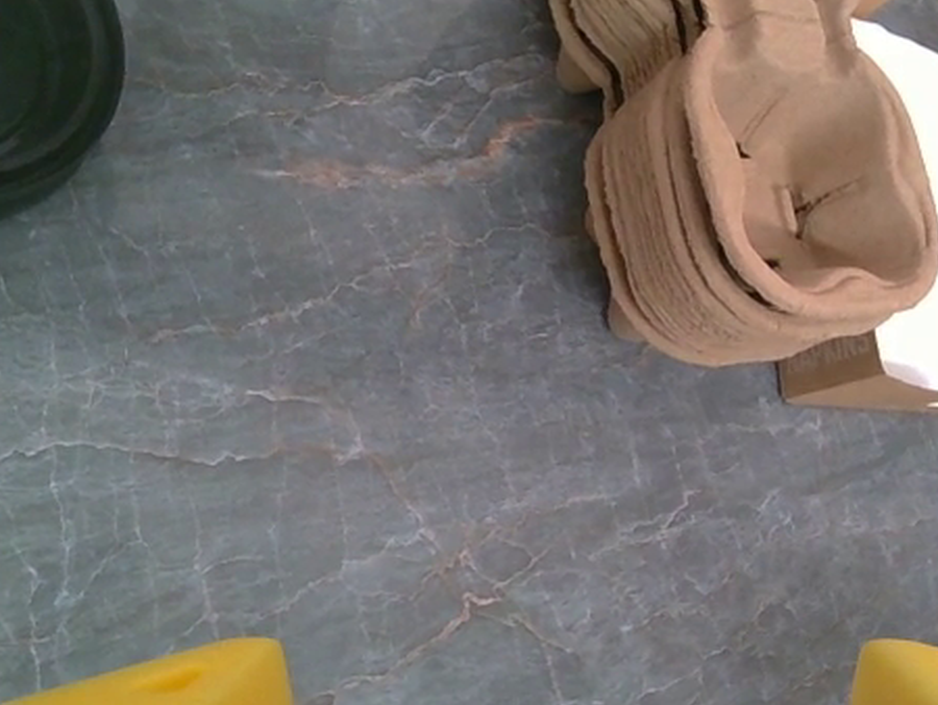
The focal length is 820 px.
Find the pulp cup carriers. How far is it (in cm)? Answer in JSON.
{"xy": [757, 142], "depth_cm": 31.1}
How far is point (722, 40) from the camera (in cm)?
26.4
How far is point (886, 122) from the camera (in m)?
0.30
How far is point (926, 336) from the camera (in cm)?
39.2
